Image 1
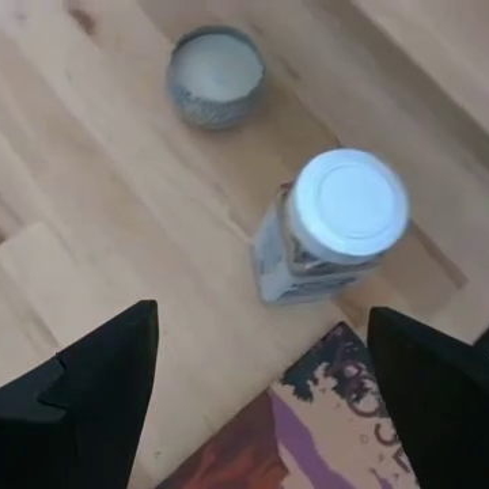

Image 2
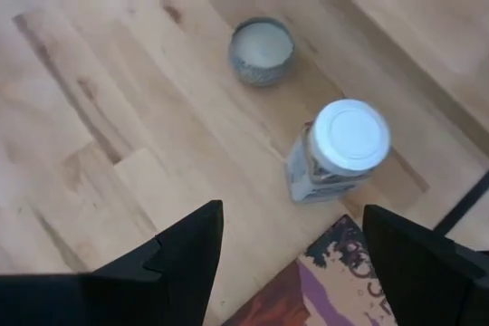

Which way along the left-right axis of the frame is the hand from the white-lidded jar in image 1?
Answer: left
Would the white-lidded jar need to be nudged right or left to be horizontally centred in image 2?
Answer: left
